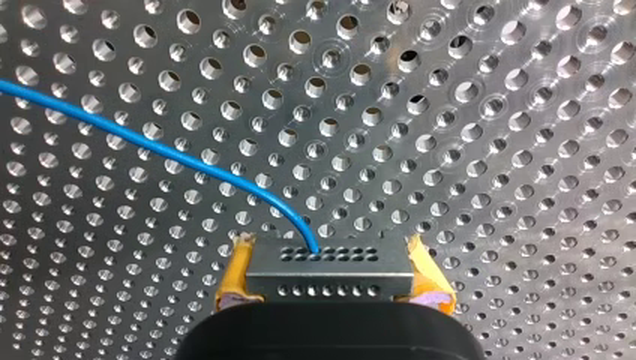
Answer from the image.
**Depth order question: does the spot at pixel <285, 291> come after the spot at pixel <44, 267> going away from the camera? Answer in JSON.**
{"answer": false}

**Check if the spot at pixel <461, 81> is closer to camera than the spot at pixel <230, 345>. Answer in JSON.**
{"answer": false}

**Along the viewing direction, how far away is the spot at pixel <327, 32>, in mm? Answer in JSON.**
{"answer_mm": 179}

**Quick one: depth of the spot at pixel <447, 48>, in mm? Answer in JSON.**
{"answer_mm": 180}

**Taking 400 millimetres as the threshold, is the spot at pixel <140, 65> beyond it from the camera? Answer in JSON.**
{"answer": false}

